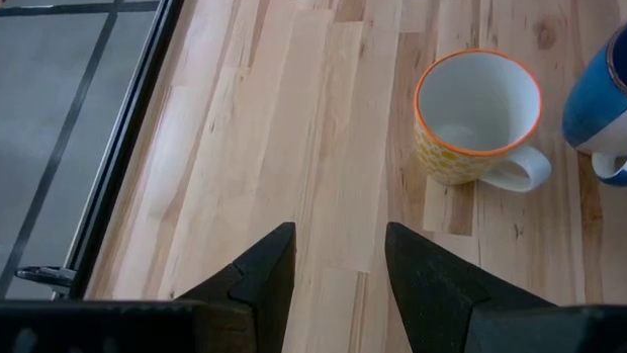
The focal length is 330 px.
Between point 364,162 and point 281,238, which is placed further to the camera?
point 364,162

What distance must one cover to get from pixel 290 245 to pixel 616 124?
0.283 meters

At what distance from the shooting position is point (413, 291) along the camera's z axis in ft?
0.273

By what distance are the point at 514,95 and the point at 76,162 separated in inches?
73.29

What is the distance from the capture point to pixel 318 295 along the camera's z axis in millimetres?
315

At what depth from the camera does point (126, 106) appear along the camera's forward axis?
43.3 cm

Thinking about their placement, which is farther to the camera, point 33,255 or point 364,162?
point 33,255

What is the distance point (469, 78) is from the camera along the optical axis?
26.3 centimetres

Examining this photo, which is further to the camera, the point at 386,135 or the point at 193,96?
the point at 193,96

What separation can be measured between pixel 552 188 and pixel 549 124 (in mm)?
65

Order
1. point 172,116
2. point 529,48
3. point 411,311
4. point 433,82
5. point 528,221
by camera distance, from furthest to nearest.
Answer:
1. point 172,116
2. point 529,48
3. point 528,221
4. point 433,82
5. point 411,311

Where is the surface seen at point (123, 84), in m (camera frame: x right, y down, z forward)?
(-0.959, -0.465, 1.656)

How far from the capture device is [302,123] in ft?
1.242

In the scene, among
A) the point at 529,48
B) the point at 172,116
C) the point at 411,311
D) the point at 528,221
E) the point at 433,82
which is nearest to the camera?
the point at 411,311

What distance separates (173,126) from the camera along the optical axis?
1.379 feet

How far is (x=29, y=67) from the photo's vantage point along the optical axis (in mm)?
1871

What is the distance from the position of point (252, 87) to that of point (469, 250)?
12.02 inches

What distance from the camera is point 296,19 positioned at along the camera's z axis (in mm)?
430

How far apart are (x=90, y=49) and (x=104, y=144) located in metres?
0.633

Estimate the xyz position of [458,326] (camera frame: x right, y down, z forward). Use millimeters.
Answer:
(29, 30, 64)

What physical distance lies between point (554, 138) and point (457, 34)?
0.501 feet

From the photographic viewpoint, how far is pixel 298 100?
1.279 feet

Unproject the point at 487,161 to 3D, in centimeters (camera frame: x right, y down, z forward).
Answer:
(12.3, -1.1, 22.9)
